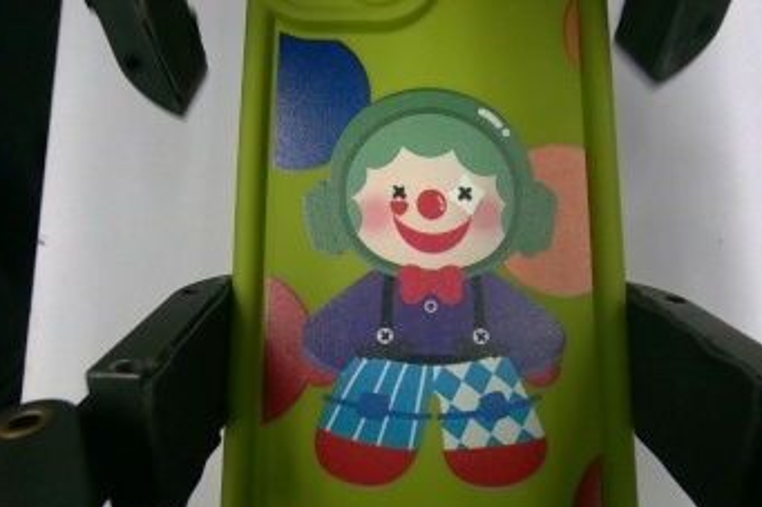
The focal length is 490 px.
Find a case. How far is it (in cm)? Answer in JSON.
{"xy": [427, 280], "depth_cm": 8.1}
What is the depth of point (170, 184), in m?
0.19
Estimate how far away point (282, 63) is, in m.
0.09
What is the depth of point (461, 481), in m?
0.08
